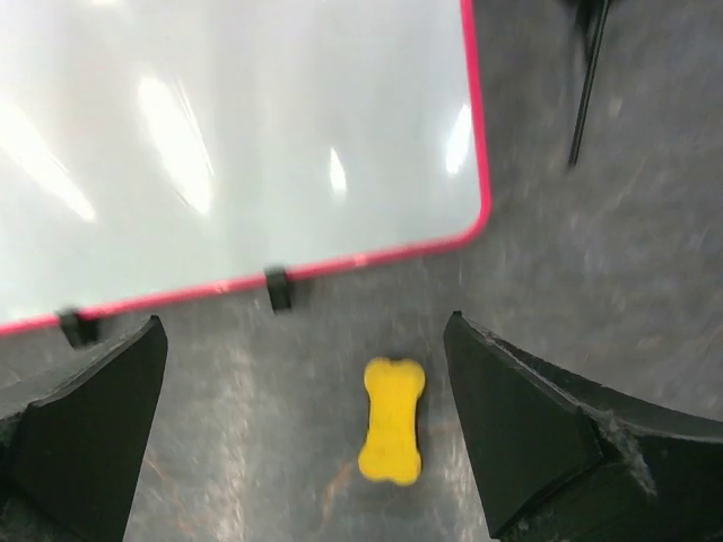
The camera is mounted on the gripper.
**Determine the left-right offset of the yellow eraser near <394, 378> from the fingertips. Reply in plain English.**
Probably 5.3 cm to the right.

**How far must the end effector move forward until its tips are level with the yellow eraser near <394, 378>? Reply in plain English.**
I'd say 5.8 cm.

